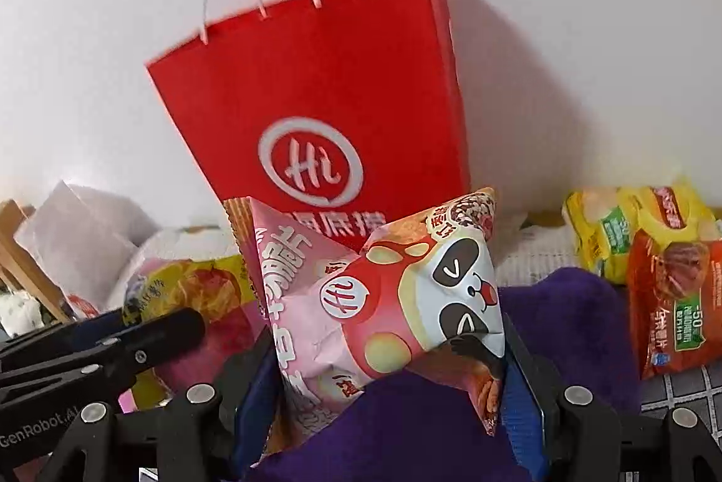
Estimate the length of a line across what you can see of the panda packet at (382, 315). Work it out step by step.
Physical span ~ 5.7 cm
Edges: (267, 322), (500, 309)
Span in the image = sqrt((500 - 267)**2 + (322 - 309)**2) = 233 px
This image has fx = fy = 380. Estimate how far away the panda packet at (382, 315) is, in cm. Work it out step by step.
Distance = focal length * physical span / span in the image = 380 * 5.7 / 233 = 9.3 cm
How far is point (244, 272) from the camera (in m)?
0.186
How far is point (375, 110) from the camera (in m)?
0.248
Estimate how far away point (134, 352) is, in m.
0.120
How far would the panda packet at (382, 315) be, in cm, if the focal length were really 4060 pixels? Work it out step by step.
Distance = focal length * physical span / span in the image = 4060 * 5.7 / 233 = 99.3 cm
